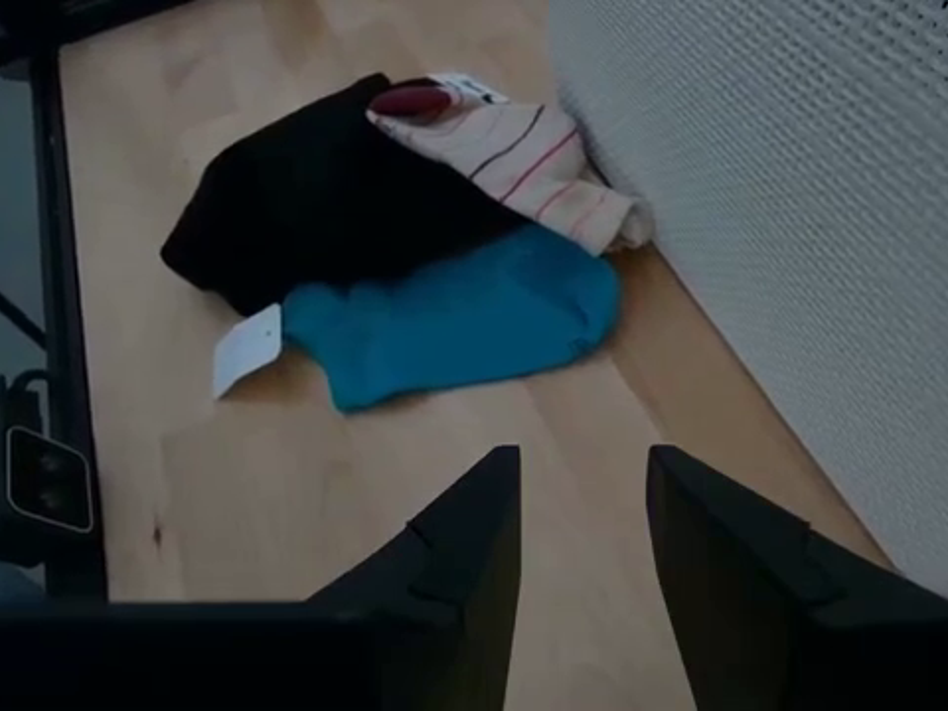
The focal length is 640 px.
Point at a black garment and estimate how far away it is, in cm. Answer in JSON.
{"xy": [322, 206], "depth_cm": 32.8}
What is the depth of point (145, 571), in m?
0.286
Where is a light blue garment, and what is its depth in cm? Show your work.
Pixel: (506, 309)
Endpoints: (313, 357), (614, 276)
Apparent size = sqrt((614 - 313)**2 + (357 - 276)**2) = 312 px
True size ~ 15.7 cm
Distance = focal length * true size / apparent size = 640 * 15.7 / 312 = 32.2 cm
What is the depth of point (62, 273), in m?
0.387
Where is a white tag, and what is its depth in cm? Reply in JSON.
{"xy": [247, 348], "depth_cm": 32.8}
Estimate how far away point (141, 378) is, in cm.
34.1
